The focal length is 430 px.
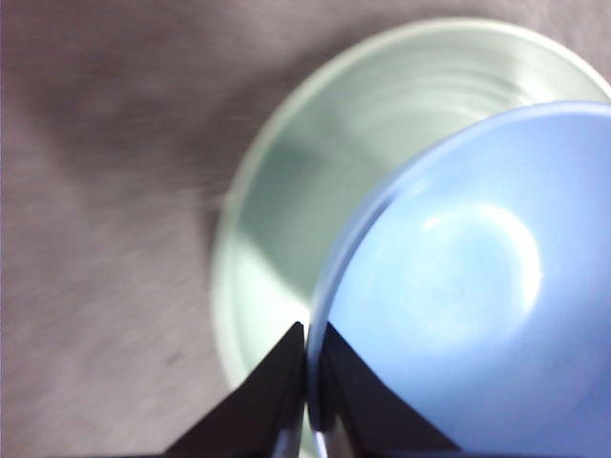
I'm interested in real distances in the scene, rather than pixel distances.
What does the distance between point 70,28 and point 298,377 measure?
156 mm

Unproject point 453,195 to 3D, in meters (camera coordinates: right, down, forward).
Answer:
(0.052, -0.013, 0.159)

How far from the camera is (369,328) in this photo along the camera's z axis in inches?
6.21

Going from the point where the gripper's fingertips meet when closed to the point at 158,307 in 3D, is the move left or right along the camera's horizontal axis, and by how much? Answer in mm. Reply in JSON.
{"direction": "left", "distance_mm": 66}

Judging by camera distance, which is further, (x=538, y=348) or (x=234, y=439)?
(x=538, y=348)

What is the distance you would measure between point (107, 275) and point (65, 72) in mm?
80

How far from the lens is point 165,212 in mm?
178

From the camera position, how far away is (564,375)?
164 mm

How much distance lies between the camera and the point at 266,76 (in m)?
0.180

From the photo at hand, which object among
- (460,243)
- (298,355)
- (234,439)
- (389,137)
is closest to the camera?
(234,439)

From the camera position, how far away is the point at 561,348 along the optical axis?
0.549 ft

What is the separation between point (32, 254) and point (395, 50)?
0.163m

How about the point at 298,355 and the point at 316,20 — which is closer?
the point at 298,355

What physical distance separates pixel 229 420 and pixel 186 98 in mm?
136

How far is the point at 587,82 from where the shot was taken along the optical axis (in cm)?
20.0

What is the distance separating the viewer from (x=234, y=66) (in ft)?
0.580

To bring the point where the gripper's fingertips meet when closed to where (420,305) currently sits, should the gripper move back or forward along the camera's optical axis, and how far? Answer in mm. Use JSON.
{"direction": "forward", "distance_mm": 44}

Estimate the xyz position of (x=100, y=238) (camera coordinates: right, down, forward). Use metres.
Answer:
(-0.085, 0.003, 0.174)

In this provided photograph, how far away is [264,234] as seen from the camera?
0.174 metres

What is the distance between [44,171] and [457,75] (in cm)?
17.2

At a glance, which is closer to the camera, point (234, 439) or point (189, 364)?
point (234, 439)

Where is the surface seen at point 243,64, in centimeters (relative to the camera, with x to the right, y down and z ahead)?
(-2.8, -6.8, 17.7)

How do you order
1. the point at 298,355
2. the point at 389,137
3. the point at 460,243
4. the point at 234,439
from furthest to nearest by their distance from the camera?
1. the point at 389,137
2. the point at 460,243
3. the point at 298,355
4. the point at 234,439

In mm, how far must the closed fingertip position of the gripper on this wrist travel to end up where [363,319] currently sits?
38

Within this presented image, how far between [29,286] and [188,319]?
6.2 cm

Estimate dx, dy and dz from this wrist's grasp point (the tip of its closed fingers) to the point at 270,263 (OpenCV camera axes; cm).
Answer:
(-1.8, -1.5, 5.6)

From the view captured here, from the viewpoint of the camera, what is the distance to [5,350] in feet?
0.564
